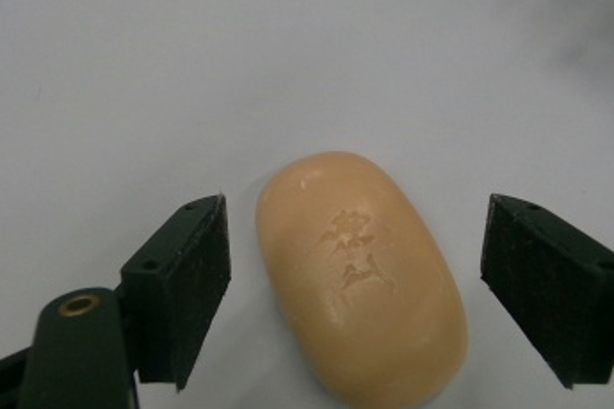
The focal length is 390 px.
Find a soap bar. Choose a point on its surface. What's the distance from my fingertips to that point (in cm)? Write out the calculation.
Where the fingertips would meet: at (348, 223), depth ≈ 11.4 cm
Soap bar: at (360, 274), depth ≈ 12.8 cm
Ahead = object depth - fingertip depth = 12.8 - 11.4 = 1.4 cm
Right of the fingertips ≈ 0.5 cm
Down from the fingertips ≈ 1.8 cm
Total distance = √(ahead² + right² + down²) = √(1.4² + 0.5² + 1.8²) = 2.3 cm
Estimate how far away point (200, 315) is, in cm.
7.9
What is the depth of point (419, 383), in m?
0.12
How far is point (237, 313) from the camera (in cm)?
14.8
